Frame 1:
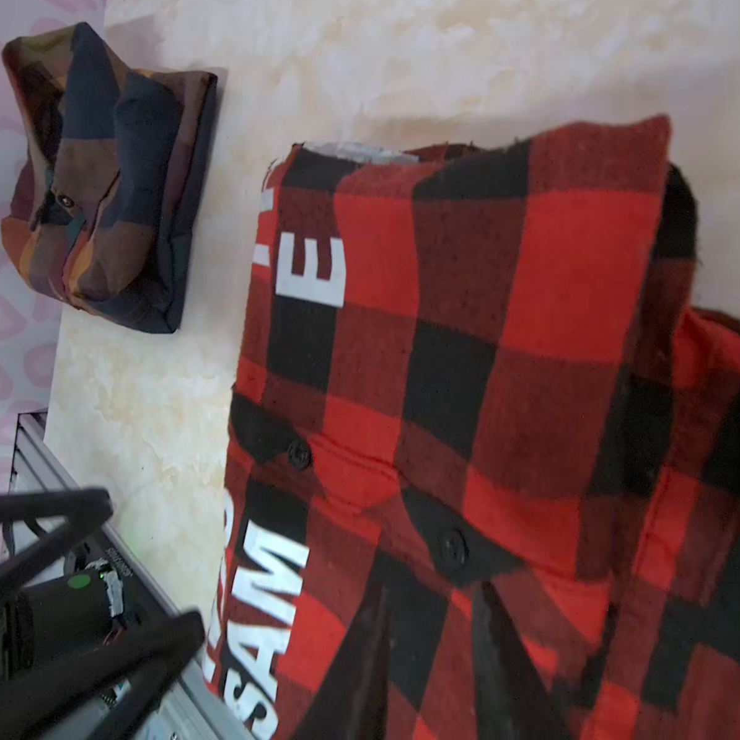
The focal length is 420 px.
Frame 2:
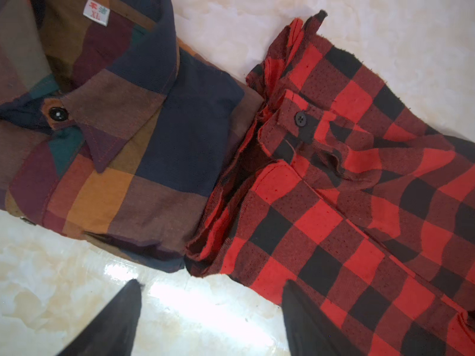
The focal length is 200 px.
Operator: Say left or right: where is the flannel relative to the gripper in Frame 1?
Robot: right
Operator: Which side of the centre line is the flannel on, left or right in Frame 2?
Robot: left
